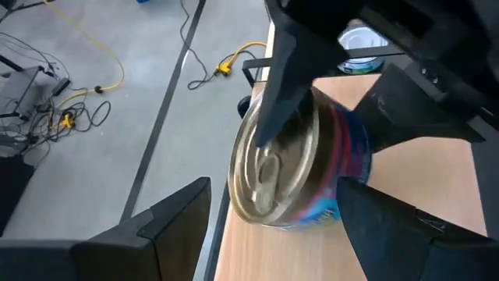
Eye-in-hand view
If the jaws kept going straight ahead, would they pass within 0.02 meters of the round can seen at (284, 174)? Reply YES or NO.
YES
